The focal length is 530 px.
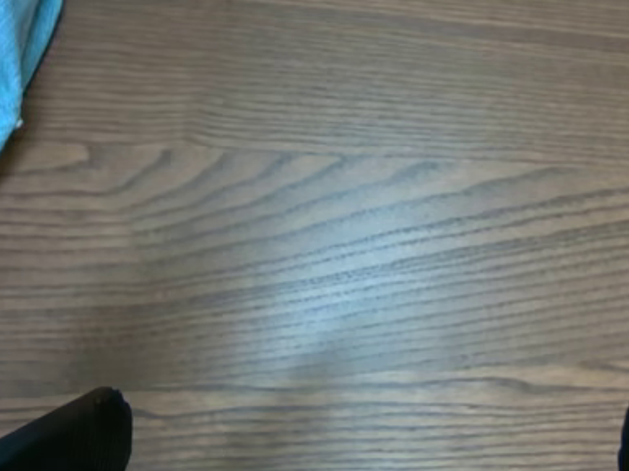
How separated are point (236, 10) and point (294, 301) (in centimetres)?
16.8

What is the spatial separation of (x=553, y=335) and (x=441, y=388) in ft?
0.25

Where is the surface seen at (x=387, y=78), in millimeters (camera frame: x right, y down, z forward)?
(44, -93, 310)

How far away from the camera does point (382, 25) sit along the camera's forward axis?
12.40 inches

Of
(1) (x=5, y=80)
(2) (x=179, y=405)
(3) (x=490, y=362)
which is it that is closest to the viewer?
(1) (x=5, y=80)

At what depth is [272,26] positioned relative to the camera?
12.07 inches

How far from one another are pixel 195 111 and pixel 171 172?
37 millimetres

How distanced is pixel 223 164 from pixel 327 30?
102 millimetres

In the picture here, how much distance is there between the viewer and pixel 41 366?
0.870 feet

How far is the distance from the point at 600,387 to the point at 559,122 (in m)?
0.17

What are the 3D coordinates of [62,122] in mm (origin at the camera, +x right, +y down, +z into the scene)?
(-126, -57, 284)

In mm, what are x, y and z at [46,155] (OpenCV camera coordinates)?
(-133, -40, 281)

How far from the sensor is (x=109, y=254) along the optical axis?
0.908 ft

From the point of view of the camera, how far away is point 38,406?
262mm

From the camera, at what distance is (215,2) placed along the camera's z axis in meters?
0.30

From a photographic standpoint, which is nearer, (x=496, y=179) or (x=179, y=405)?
(x=179, y=405)

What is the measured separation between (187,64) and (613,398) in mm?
311

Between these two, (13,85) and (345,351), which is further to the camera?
(345,351)

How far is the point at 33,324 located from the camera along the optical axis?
268mm

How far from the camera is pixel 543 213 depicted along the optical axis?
30.7 centimetres

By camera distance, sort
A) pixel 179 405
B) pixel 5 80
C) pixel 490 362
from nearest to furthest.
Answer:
pixel 5 80, pixel 179 405, pixel 490 362

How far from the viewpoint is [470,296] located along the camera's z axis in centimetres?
29.4

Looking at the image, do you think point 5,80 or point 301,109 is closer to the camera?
point 5,80
